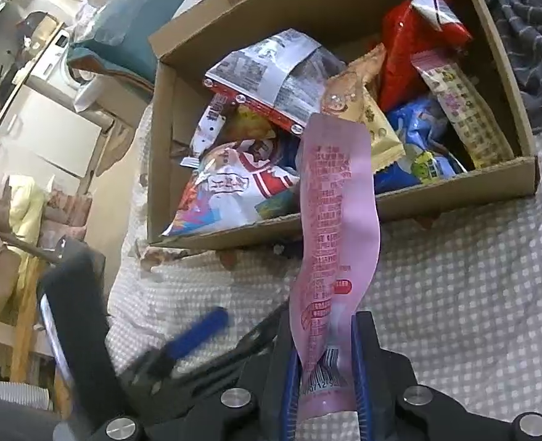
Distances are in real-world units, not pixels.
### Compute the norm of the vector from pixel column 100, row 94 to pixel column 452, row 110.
101.2 centimetres

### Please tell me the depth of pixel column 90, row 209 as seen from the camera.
231.8 centimetres

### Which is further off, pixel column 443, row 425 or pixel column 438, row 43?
pixel column 438, row 43

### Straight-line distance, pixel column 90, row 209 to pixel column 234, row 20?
233.9 centimetres

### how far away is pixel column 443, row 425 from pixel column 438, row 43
22.4 centimetres

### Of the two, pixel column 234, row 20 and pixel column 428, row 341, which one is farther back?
pixel column 234, row 20

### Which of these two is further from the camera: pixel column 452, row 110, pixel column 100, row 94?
pixel column 100, row 94

